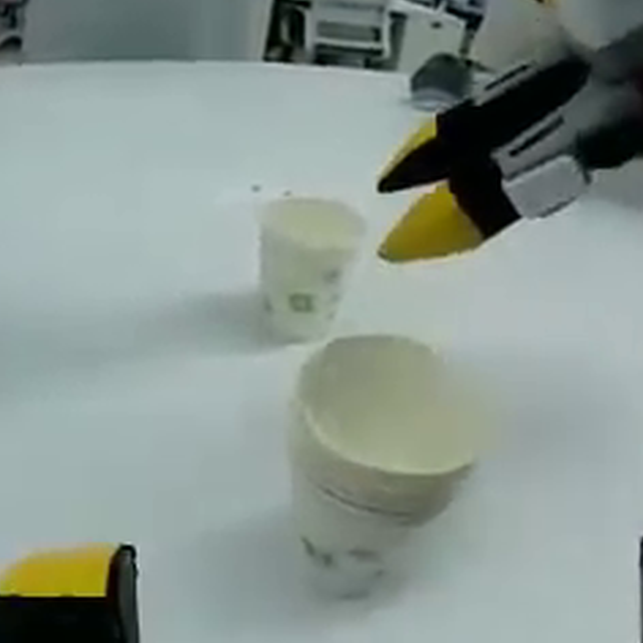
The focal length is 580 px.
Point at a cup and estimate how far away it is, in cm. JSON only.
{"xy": [311, 238], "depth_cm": 38.2}
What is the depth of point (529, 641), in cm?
24.8
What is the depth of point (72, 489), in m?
0.265
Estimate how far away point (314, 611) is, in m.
0.245
